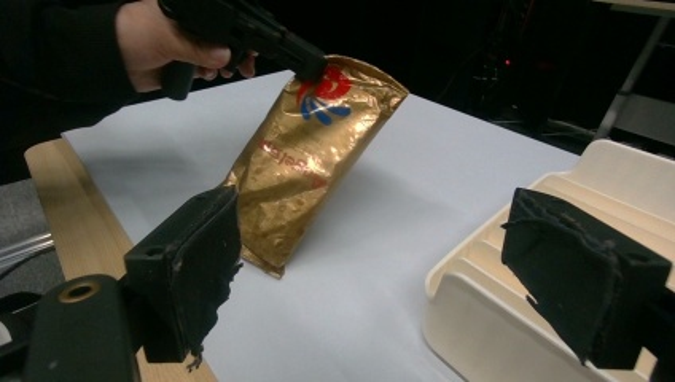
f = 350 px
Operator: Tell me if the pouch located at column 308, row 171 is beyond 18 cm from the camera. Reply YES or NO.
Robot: YES
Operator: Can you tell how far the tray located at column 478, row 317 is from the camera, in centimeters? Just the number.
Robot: 18
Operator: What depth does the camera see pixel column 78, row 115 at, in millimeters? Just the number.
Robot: 305
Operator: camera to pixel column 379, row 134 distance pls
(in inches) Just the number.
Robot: 19
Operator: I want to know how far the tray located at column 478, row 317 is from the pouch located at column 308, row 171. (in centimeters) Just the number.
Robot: 17
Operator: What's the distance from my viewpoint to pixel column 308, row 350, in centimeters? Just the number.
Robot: 23
